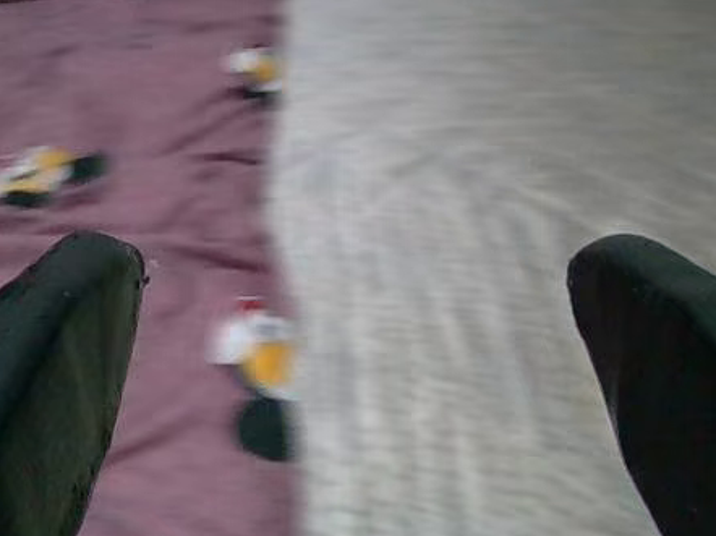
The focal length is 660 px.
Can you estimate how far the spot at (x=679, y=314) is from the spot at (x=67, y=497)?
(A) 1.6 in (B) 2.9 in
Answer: B
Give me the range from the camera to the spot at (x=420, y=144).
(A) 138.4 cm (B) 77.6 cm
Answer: B
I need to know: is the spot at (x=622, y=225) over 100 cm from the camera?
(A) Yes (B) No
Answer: B
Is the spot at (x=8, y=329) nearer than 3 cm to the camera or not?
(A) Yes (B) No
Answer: B
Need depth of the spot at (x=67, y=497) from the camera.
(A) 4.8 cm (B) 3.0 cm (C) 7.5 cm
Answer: C
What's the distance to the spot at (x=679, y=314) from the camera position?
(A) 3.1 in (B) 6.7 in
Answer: A
